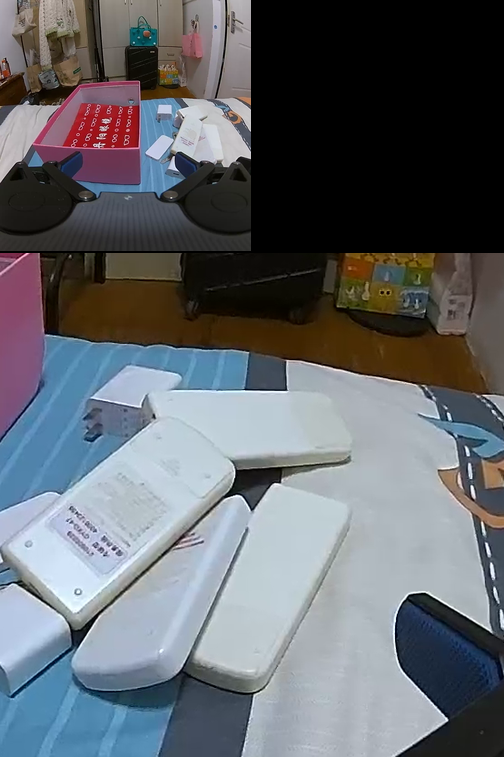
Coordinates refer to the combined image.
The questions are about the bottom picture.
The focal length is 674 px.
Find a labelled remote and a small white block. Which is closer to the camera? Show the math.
Labelled remote: pixel (122, 518), depth ≈ 32.9 cm
Small white block: pixel (15, 635), depth ≈ 29.0 cm
Compare the depths: 29.0 < 32.9
Closer: small white block
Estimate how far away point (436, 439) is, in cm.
45.5
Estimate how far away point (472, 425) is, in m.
0.47
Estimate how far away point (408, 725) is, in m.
0.27
